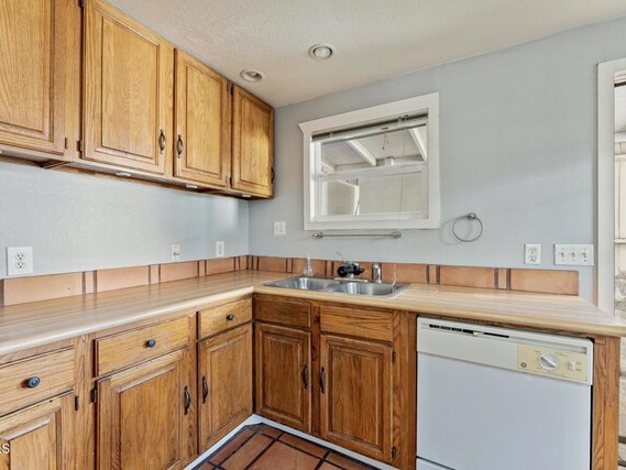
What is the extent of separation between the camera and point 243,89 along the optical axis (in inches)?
82.8

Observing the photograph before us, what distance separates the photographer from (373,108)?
6.67 ft

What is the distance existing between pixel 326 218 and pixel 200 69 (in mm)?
1254

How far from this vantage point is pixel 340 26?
4.91 feet

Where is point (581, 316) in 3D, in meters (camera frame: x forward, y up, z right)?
(1.13, -0.31, 1.02)

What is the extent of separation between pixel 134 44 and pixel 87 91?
14.4 inches

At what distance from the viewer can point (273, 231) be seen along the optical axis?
2.47 meters

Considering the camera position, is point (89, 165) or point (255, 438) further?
point (255, 438)

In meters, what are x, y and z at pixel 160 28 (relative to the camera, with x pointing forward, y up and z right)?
(1.49, 1.03, -0.76)

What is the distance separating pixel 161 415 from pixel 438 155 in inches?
78.2

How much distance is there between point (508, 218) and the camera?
1.66 metres

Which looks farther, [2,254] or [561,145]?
[561,145]

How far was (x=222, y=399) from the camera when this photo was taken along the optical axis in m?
1.58

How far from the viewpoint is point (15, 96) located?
106cm

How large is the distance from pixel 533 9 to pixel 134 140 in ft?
6.50

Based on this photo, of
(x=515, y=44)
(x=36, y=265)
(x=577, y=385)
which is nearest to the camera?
(x=577, y=385)

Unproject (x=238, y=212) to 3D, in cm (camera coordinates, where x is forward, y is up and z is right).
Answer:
(250, 18, -63)

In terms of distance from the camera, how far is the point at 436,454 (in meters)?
1.32

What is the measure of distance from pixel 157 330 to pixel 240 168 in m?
1.19

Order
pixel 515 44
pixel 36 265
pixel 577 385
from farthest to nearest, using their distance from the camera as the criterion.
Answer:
pixel 515 44 → pixel 36 265 → pixel 577 385

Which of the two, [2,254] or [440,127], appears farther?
[440,127]

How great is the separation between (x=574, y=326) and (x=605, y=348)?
0.12 metres

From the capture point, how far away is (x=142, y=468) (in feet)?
3.97
